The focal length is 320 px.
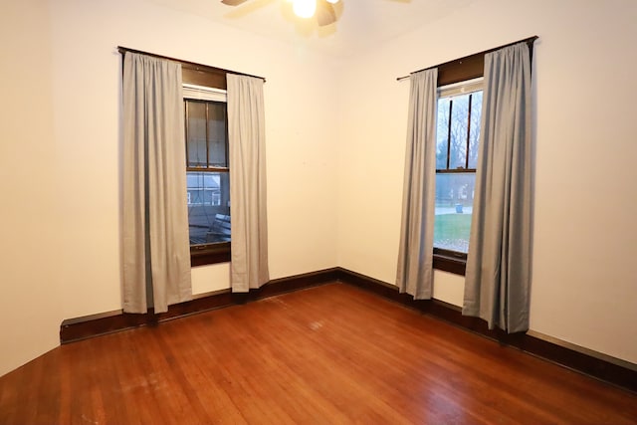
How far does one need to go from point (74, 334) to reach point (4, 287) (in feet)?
2.40

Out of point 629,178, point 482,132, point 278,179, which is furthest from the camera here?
point 278,179

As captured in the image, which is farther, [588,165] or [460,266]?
[460,266]

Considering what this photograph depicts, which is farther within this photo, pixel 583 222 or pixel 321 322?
pixel 321 322

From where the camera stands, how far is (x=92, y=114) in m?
2.72

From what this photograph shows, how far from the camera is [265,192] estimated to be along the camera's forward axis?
3.68m

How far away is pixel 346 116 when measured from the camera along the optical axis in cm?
434

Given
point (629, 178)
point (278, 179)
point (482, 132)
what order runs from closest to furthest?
point (629, 178), point (482, 132), point (278, 179)

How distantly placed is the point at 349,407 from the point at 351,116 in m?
3.38

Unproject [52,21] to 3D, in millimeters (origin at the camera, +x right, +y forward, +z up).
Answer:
(-2113, 2527, 1517)

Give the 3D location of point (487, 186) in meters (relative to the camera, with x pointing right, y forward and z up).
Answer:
(1.48, 2.79, 0.23)

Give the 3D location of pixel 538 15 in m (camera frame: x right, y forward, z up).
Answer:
(1.71, 2.48, 1.53)

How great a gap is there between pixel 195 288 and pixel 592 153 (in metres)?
3.66

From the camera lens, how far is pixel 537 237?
2.56 meters

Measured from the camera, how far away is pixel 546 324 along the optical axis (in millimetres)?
2529

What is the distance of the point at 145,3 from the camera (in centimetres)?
290

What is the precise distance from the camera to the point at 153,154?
2.90 m

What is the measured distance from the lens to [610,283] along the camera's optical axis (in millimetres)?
2225

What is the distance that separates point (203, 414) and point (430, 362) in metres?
1.68

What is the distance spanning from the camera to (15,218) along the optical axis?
2307mm

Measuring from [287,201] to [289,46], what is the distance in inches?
73.9

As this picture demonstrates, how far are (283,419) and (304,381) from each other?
386 millimetres

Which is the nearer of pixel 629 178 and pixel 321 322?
pixel 629 178
